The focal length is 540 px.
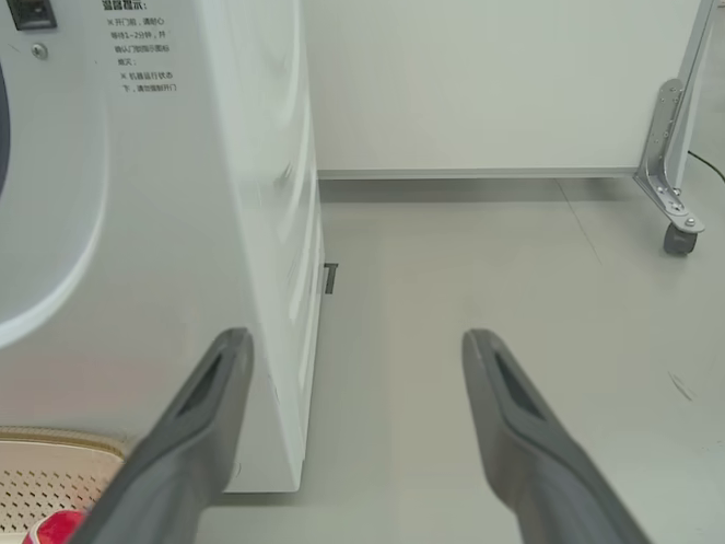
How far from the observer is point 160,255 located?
33.7 cm

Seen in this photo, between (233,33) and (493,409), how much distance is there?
28.2cm

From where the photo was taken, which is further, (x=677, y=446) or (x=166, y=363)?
(x=677, y=446)

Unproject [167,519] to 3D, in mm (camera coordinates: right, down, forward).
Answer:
(-23, 30, 62)

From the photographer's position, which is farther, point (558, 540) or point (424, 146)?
point (424, 146)

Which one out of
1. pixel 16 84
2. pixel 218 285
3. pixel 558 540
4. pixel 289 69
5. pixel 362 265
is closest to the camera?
pixel 558 540

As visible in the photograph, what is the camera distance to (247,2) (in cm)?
34.3

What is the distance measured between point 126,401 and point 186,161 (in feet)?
0.734

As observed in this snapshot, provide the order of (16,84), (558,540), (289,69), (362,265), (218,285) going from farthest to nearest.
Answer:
(362,265)
(289,69)
(218,285)
(16,84)
(558,540)

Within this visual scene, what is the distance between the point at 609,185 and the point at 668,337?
43.2cm

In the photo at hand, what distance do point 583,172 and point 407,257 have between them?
1.196 feet

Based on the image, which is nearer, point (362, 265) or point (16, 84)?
point (16, 84)

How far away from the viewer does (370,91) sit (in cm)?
88.2

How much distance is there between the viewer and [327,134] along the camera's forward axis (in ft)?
3.042

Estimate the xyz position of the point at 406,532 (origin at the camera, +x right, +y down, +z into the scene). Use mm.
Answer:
(42, 247, 505)

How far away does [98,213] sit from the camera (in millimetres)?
321

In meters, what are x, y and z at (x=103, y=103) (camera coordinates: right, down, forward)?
(-0.136, -0.088, 0.279)

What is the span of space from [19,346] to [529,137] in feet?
2.679

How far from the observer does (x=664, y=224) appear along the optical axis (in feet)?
3.144

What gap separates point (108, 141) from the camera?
0.955ft

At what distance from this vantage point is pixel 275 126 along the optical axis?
0.428 m

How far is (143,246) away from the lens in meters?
0.332

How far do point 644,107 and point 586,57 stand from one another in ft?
0.457
